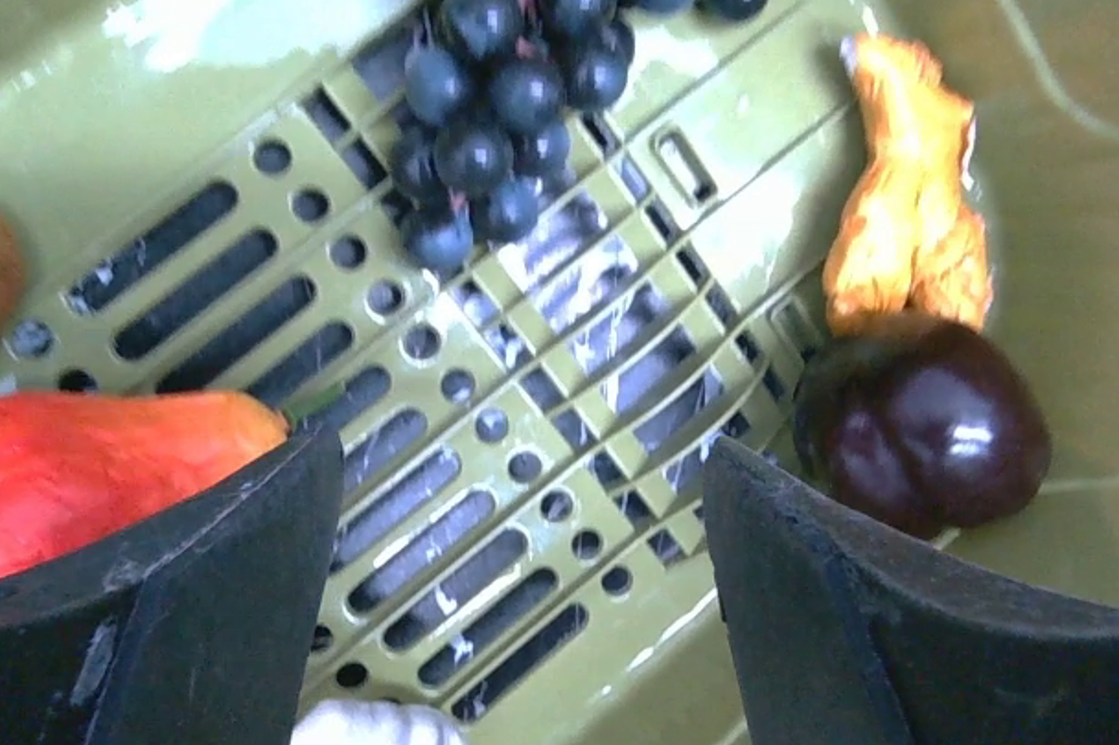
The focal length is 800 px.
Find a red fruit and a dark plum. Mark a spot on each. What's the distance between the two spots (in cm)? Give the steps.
Red fruit: at (67, 473), depth ≈ 16.0 cm
Dark plum: at (922, 427), depth ≈ 20.1 cm
Difference in the image plane ≈ 19.3 cm
Depth difference = 20.1 - 16.0 = 4.1 cm
Distance = √(difference in the image plane² + depth difference²) = √(19.3² + 4.1²) = 19.7 cm
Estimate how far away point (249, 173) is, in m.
0.212
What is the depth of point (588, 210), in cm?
23.1
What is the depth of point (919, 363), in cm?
20.5
